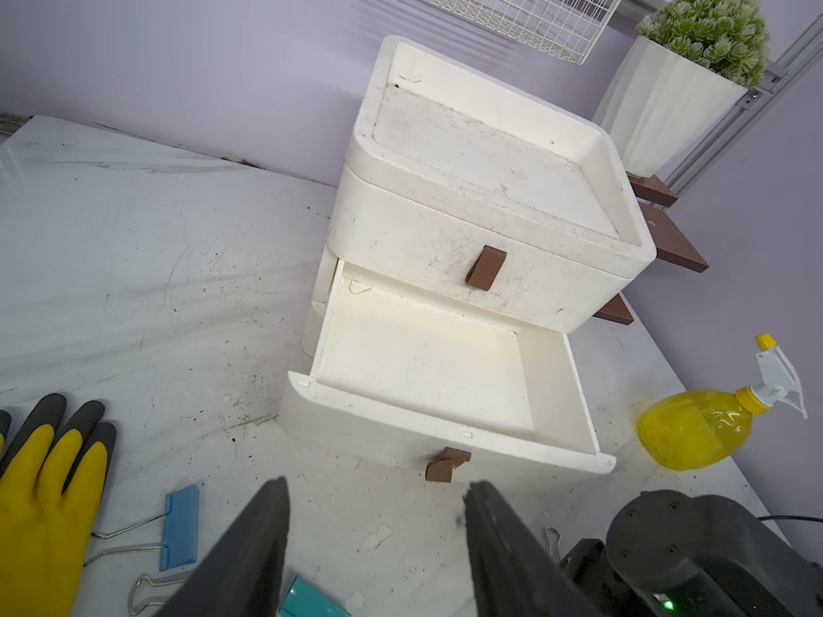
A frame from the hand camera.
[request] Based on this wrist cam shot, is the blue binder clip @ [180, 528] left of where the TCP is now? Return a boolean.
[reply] True
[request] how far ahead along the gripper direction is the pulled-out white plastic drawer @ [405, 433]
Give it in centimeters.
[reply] In the pointing direction, the distance still to close between the jaws and the pulled-out white plastic drawer @ [405, 433] is 11.9 centimeters.
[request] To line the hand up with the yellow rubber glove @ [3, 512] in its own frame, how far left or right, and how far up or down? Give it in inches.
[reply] The alignment correction needed for the yellow rubber glove @ [3, 512] in the gripper's own frame is 10.4 inches to the left and 5.6 inches down.
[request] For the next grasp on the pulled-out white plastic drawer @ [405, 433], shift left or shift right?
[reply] Compared with the jaws, the pulled-out white plastic drawer @ [405, 433] is off to the right.
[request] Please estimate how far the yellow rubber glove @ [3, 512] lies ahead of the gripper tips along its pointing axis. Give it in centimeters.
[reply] Moving straight along its axis, the tool tip reaches the level of the yellow rubber glove @ [3, 512] after 9.0 centimeters.
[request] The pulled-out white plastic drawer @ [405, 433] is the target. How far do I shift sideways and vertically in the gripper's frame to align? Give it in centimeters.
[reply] To line the gripper up with the pulled-out white plastic drawer @ [405, 433] in its own frame, it should move 1.6 centimeters to the right and 10.2 centimeters down.
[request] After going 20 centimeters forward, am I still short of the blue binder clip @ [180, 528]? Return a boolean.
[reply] False
